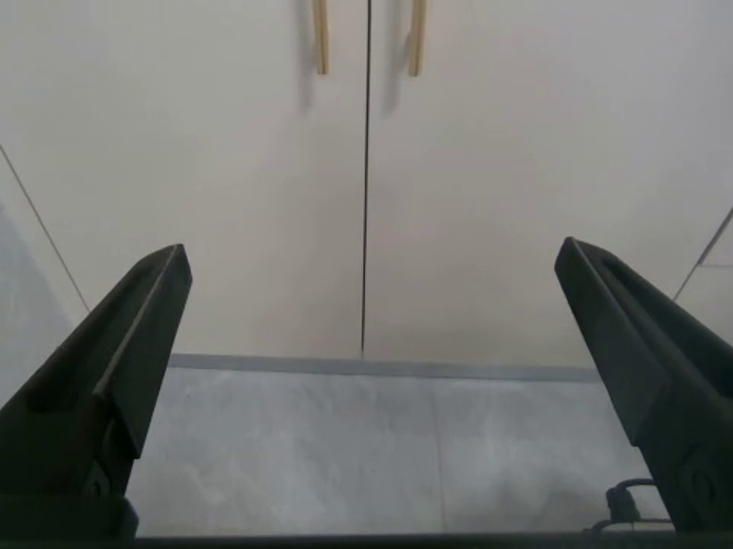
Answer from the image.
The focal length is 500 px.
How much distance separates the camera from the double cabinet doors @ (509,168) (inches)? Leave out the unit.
19.9
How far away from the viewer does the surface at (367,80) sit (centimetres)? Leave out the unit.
44.4
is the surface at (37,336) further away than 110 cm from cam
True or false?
False
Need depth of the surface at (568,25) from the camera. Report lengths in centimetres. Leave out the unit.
41.3
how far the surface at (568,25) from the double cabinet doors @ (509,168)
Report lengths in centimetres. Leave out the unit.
13.7
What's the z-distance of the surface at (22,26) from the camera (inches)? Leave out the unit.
15.7
